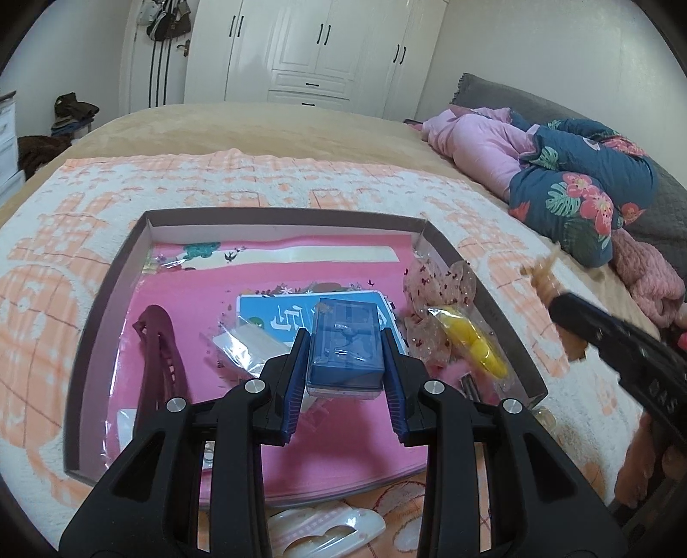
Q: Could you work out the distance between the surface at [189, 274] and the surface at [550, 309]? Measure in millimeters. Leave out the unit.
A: 267
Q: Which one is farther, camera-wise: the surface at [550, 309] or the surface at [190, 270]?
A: surface at [190, 270]
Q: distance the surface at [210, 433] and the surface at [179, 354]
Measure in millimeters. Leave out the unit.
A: 102
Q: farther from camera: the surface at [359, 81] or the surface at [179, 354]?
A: surface at [359, 81]
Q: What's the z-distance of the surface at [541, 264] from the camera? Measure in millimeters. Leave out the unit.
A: 135
